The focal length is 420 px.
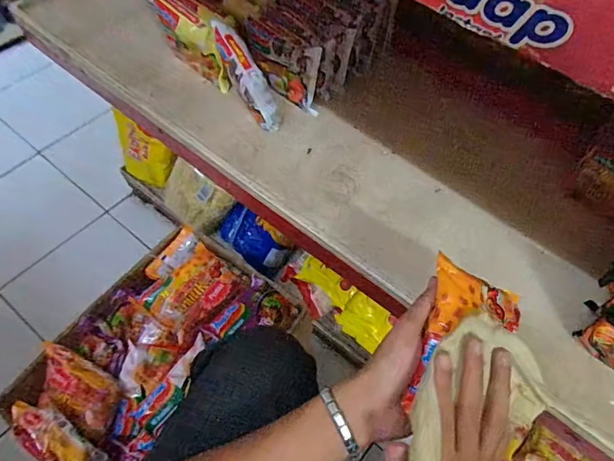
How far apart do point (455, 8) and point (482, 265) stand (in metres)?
0.39

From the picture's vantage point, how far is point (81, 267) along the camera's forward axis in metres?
1.31

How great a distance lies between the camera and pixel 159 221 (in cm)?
124.6

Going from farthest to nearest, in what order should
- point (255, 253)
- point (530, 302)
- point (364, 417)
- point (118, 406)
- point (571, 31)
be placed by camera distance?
point (255, 253) → point (118, 406) → point (530, 302) → point (364, 417) → point (571, 31)

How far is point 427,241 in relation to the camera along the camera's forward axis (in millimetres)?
553

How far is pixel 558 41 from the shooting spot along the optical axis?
0.597 feet

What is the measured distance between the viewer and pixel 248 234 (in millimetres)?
970

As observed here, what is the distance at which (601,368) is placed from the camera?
1.443 ft

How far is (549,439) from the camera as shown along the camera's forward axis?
67.9cm

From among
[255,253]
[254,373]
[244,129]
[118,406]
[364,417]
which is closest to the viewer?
[364,417]

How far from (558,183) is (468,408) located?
1.463ft

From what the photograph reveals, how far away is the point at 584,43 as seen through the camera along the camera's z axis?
176 mm

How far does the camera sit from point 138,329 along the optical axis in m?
0.64

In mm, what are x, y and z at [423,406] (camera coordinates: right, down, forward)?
(85, 127, 286)

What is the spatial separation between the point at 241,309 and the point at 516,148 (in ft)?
1.61

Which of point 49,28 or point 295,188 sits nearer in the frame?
point 295,188

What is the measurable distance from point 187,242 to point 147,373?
228mm

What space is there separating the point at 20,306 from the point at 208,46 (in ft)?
3.16

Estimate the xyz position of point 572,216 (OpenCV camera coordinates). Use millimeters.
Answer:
(402, -20, 581)

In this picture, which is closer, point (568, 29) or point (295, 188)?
point (568, 29)

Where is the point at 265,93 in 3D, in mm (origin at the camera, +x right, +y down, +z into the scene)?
(-54, -189, 603)

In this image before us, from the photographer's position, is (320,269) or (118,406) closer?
(118,406)

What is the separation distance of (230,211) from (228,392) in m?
0.58
